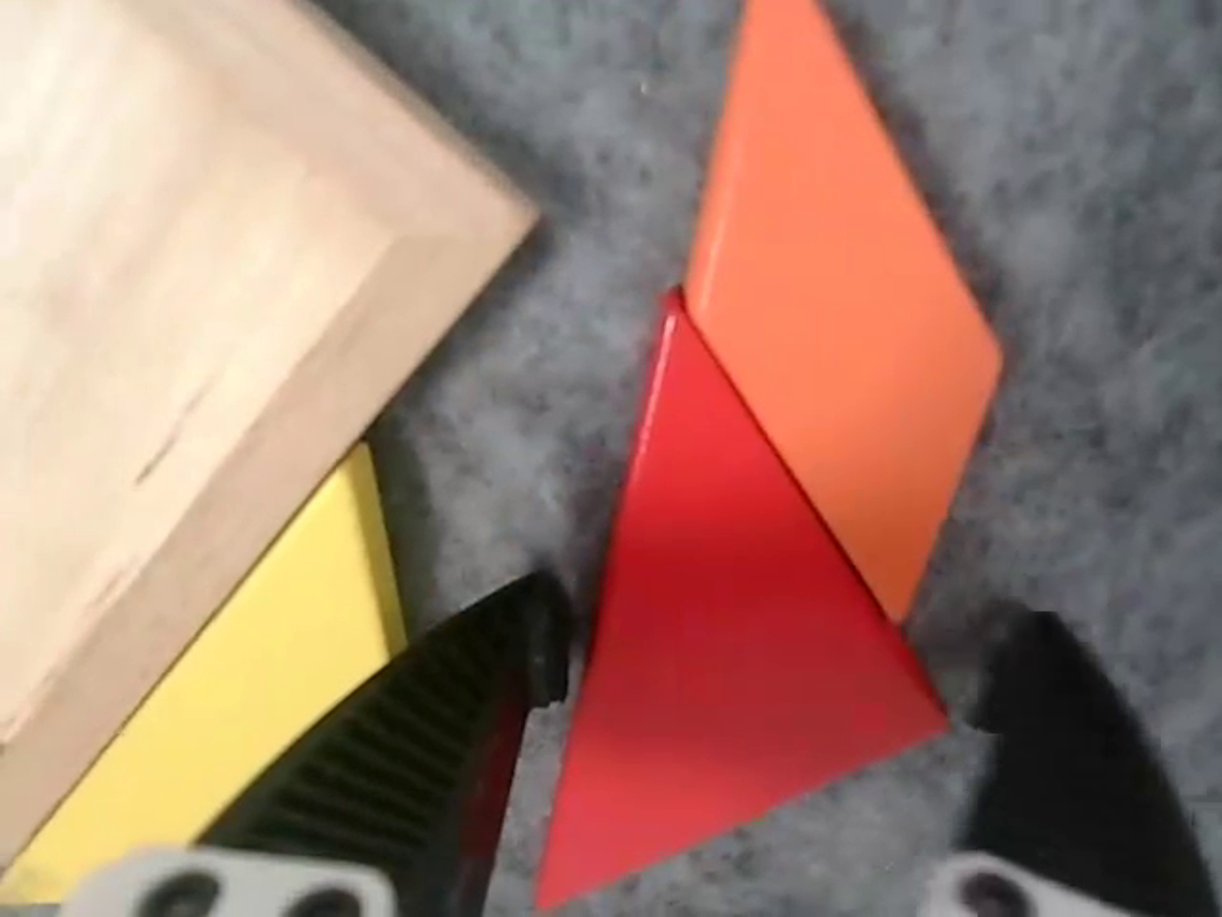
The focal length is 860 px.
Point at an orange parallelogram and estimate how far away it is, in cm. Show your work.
Position in the image: (841, 325)
Edge pixels: (721, 365), (946, 246)
Size in the image = sqrt((946 - 721)^2 + (365 - 246)^2) = 255 px
Real size: about 2.5 cm
Depth = focal length * real size / size in the image = 860 * 2.5 / 255 = 8.4 cm
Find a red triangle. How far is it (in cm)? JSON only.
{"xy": [736, 652], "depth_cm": 10.8}
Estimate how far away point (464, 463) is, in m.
0.10
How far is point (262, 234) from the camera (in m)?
0.09
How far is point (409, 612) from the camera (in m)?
0.11
